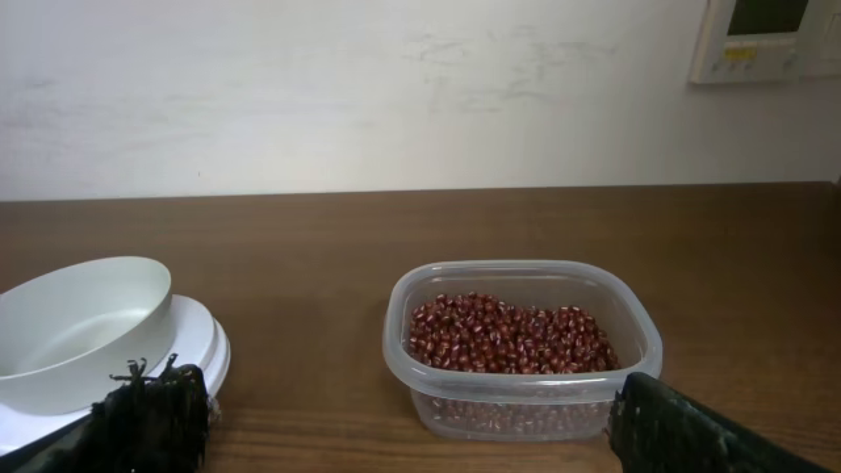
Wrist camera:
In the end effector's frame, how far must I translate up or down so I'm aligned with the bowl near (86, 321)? 4.7 inches down
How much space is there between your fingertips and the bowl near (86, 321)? 13.3 inches
